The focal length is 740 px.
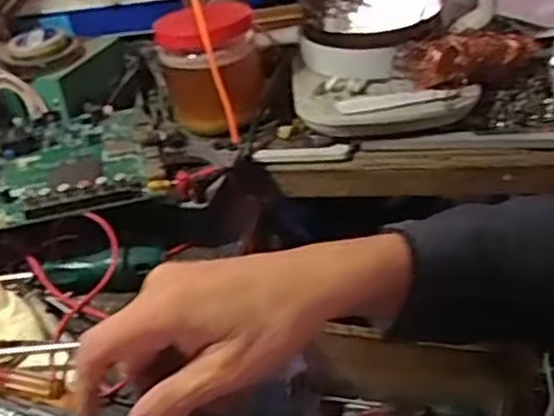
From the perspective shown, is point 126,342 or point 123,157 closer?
point 126,342

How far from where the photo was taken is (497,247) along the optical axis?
0.442 m

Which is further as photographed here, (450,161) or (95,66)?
(95,66)

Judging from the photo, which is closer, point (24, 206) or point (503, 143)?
point (24, 206)

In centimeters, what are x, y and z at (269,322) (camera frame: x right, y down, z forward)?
(-0.4, 5.9, 38.2)

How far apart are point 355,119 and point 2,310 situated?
326mm

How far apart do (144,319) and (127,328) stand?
0.010m

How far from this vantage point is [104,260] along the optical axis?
56.7cm

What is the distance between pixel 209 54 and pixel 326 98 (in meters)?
0.114

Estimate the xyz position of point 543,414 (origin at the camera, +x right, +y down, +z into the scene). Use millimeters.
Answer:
(308, 239, 848)

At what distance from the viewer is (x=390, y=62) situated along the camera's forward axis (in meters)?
0.681

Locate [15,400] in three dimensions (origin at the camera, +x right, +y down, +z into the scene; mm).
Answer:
(-166, 122, 472)

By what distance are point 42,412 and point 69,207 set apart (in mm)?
158

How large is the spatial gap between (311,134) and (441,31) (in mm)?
150

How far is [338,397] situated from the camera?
0.647 m

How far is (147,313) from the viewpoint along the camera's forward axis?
373 mm

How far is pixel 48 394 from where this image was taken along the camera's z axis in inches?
18.62

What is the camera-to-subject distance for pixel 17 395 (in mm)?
476

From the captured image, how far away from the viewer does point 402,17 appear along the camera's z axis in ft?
2.407

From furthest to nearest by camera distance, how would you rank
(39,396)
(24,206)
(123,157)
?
(123,157)
(24,206)
(39,396)

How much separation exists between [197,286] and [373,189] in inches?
12.55

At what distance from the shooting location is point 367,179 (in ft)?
2.172

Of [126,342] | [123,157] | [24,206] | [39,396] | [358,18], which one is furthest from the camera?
[358,18]
